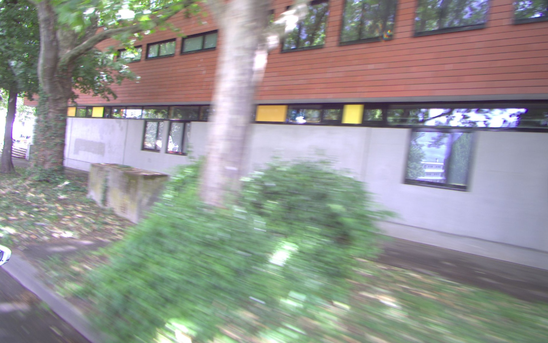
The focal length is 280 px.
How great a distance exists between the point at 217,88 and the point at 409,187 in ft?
21.6

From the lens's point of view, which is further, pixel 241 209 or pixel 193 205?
pixel 193 205

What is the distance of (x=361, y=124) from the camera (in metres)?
8.85

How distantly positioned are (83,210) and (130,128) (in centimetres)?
1031

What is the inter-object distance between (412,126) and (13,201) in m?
9.92

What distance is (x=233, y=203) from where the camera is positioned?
326cm

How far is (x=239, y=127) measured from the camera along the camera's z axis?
328cm

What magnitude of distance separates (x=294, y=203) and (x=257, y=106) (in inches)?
53.0

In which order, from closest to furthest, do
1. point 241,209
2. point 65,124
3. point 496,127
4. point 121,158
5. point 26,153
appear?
point 241,209, point 65,124, point 496,127, point 121,158, point 26,153

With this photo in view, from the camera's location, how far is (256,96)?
353 centimetres

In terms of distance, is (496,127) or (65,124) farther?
(496,127)

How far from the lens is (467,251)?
722 cm

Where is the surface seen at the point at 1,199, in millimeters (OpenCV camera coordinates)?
(-5719, 409, 5880)

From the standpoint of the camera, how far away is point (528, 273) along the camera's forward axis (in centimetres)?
596

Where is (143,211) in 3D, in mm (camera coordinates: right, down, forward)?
(-2702, 645, 5782)

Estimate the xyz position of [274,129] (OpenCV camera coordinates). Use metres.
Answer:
(-0.01, -1.76, 10.41)

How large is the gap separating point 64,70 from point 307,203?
7.46 meters

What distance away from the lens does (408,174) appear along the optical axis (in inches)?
318

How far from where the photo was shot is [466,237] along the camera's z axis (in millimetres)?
7245

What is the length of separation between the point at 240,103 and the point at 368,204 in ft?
6.59

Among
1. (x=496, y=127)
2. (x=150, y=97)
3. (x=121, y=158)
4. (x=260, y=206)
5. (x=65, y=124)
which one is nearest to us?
(x=260, y=206)

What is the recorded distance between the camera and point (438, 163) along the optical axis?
25.5ft
